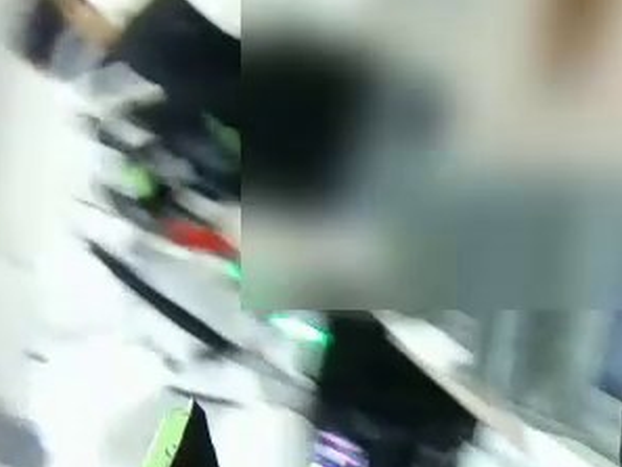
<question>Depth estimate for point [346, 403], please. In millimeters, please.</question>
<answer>About 2084 mm</answer>
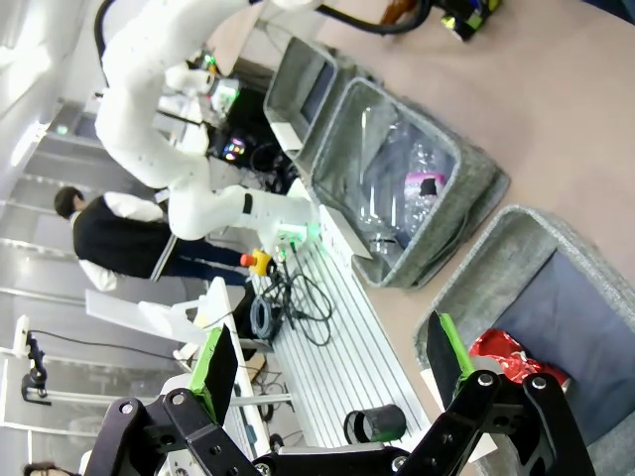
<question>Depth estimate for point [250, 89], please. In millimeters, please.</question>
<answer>About 1736 mm</answer>
